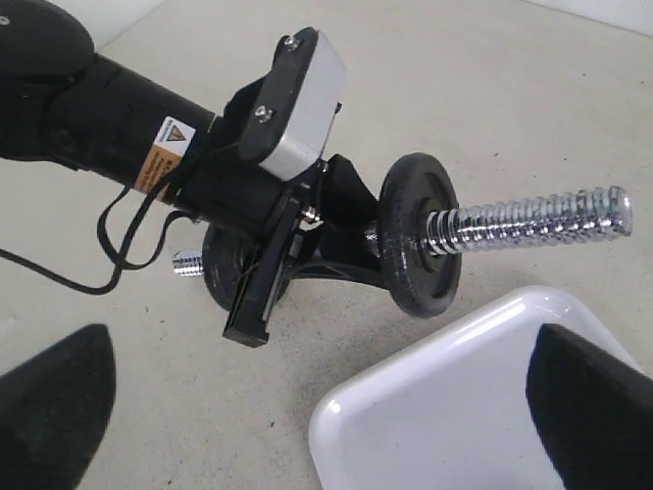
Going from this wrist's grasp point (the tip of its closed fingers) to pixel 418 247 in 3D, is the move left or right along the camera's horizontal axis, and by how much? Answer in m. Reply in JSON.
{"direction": "right", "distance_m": 0.042}

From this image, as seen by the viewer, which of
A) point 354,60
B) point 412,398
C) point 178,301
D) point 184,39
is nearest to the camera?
point 412,398

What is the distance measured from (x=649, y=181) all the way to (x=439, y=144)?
169 millimetres

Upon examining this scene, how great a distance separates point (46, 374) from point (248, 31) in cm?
69.2

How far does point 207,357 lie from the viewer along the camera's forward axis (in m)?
0.41

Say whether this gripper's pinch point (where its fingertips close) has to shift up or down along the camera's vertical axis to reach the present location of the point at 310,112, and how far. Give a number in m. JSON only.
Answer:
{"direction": "up", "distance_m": 0.078}

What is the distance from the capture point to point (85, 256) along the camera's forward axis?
1.763ft

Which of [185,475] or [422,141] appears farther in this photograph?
[422,141]

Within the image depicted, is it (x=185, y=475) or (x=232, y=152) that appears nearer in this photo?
(x=232, y=152)

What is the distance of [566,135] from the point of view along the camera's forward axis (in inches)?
16.96

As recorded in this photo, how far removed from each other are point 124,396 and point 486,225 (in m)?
0.34

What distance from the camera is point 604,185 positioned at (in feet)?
1.28

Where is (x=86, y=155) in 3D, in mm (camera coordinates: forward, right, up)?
(240, -113, 32)

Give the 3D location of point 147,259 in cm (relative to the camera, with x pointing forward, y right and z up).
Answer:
(50.3, -17.7, -3.6)

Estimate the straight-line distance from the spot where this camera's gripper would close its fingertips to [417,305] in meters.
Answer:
0.11

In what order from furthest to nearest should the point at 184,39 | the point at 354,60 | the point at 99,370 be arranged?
the point at 184,39, the point at 354,60, the point at 99,370

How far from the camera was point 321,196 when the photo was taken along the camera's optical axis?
0.811ft

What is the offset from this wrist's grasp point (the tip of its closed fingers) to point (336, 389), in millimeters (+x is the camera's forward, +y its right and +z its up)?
(228, 8, -82)

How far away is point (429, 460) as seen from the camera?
31.2 centimetres

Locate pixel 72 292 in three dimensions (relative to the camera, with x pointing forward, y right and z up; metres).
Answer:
(0.510, -0.254, -0.069)

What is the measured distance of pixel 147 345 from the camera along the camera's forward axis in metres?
0.44

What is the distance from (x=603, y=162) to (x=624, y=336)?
148 millimetres

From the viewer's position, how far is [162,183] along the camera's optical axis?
244 millimetres

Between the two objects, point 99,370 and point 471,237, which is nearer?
point 99,370

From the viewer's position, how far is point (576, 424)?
100 mm

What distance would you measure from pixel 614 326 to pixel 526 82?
0.26 m

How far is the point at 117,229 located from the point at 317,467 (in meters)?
0.35
